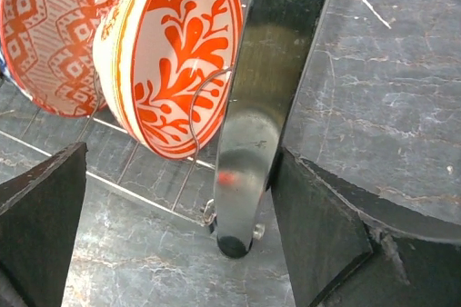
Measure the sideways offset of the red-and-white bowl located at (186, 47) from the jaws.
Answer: 0.2 inches right
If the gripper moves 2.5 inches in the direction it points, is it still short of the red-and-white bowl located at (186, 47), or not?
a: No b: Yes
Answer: b
